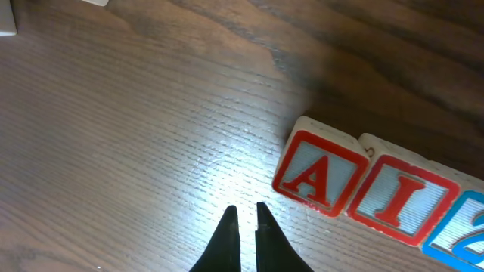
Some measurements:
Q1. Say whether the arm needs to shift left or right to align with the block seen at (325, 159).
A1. right

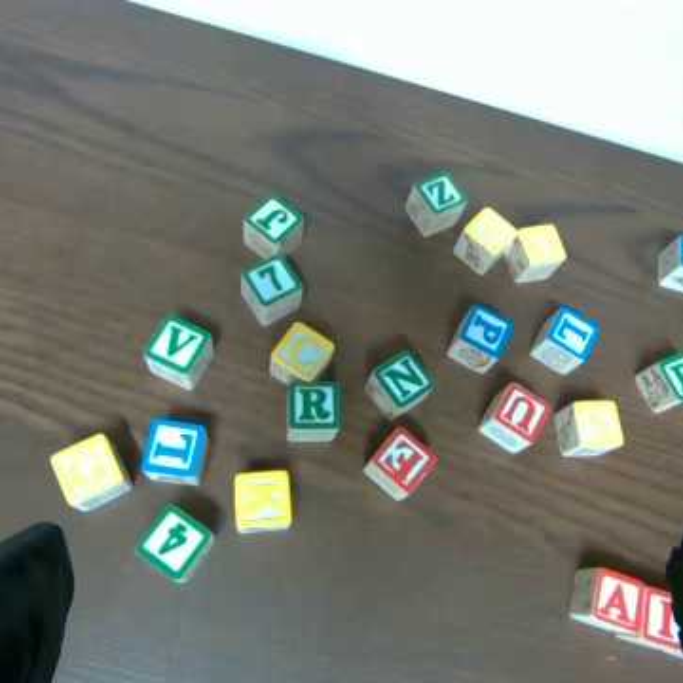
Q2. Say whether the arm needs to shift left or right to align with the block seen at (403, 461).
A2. right

